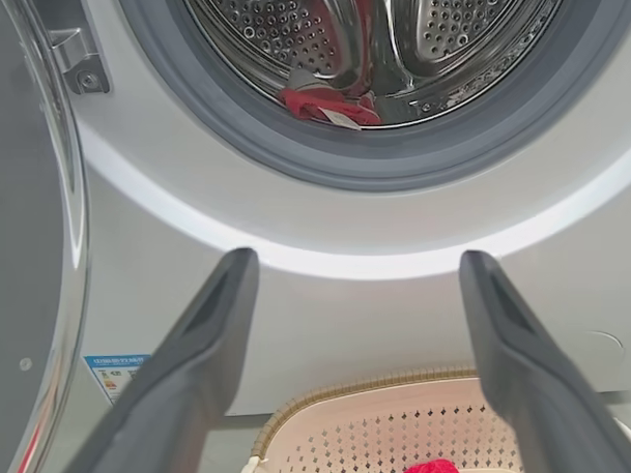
Of pixel 276,344 and pixel 313,196, which is a longer way from the camera?
=> Pixel 276,344
Pixel 349,285: more than 100 centimetres from the lens or not?
=> No
For the log: distance between pixel 349,285 and pixel 314,68 (cm)? Write numbers in words.
=> Eighteen centimetres
please estimate depth for pixel 131,328
[cm] Write numbers in words.
=> Forty-eight centimetres
